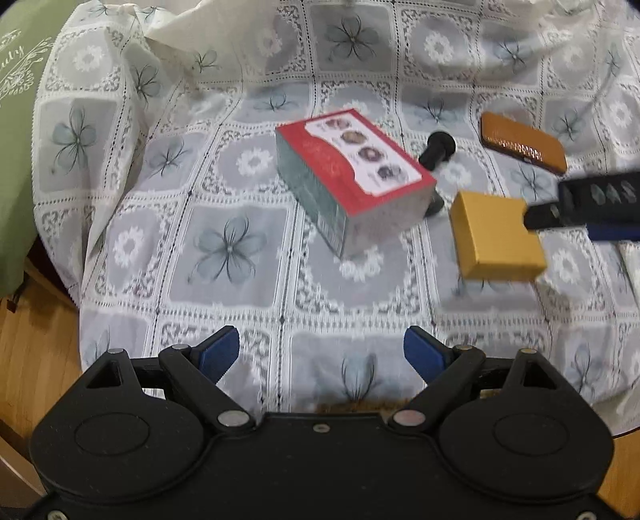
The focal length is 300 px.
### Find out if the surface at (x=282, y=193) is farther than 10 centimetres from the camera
yes

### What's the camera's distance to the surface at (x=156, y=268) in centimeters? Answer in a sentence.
The surface at (x=156, y=268) sits about 26.4 centimetres away.

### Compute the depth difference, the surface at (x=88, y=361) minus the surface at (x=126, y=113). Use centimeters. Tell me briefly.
Roughly -5.2 centimetres.

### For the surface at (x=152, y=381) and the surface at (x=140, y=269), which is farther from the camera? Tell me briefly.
The surface at (x=140, y=269).

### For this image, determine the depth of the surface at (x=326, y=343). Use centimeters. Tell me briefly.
Around 22.9 centimetres.

